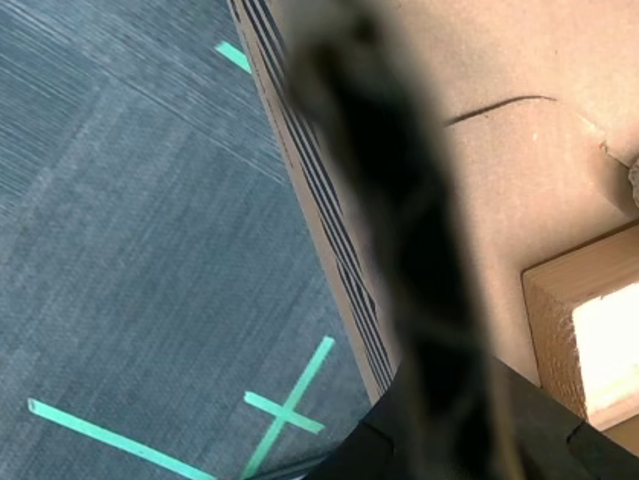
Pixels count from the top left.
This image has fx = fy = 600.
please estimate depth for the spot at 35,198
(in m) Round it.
0.26 meters
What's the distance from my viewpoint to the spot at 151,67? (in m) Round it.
0.25 meters
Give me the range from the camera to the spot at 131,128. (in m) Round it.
0.26 meters
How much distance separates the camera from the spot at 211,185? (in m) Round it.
0.27 meters
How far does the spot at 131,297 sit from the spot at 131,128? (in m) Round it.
0.07 meters
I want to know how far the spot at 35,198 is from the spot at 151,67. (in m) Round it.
0.07 meters
